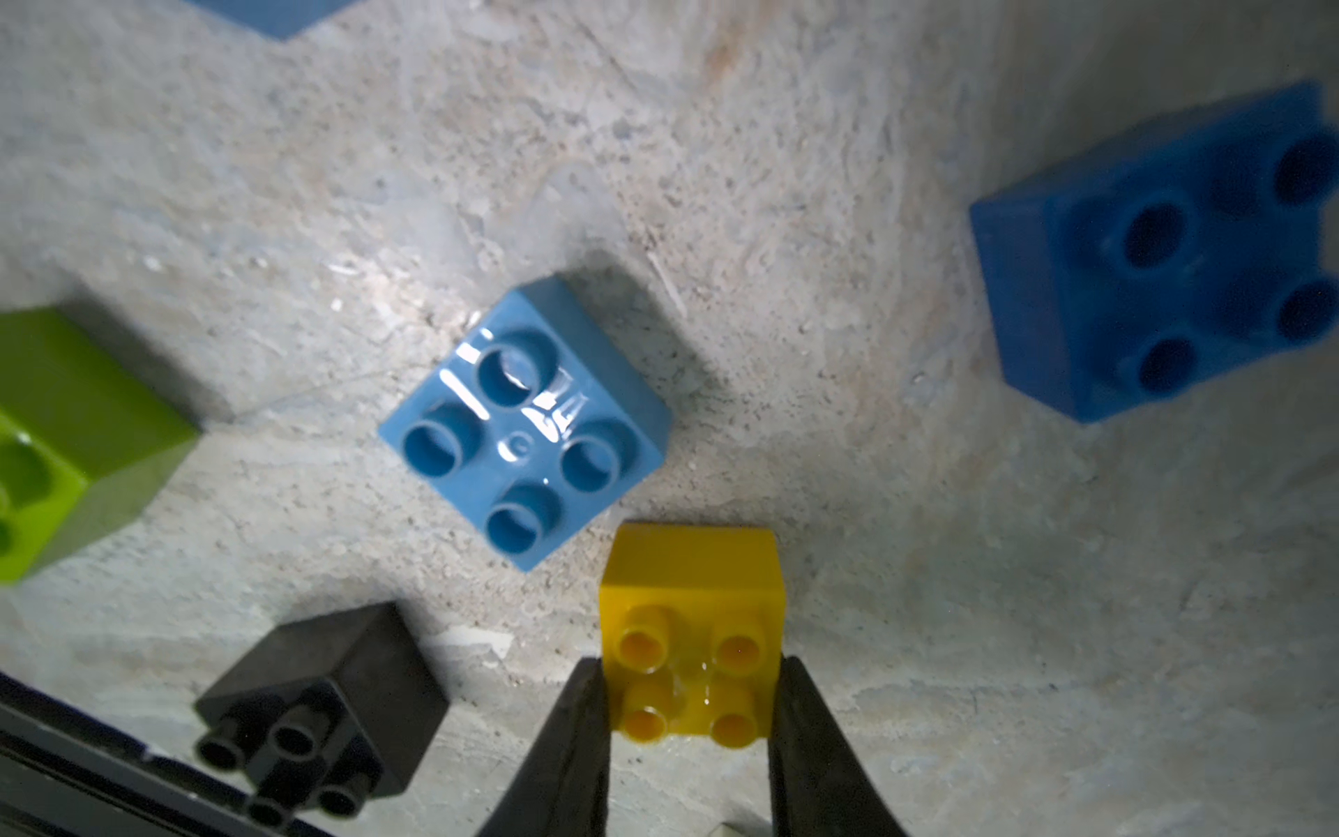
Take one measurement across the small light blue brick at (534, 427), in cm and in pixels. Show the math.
Real span ≈ 3.2 cm
Opposite edges: (459, 345), (608, 506)
Span in pixels = sqrt((608 - 459)^2 + (506 - 345)^2) = 219 px
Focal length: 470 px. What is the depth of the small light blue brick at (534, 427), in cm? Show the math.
Distance = focal length * real span / span in pixels = 470 * 3.2 / 219 = 6.9 cm
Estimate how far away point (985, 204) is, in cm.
7.3
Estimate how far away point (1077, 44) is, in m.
0.069
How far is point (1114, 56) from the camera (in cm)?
7.0
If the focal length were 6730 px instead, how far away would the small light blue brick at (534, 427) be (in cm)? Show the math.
Distance = focal length * real span / span in pixels = 6730 * 3.2 / 219 = 98.3 cm
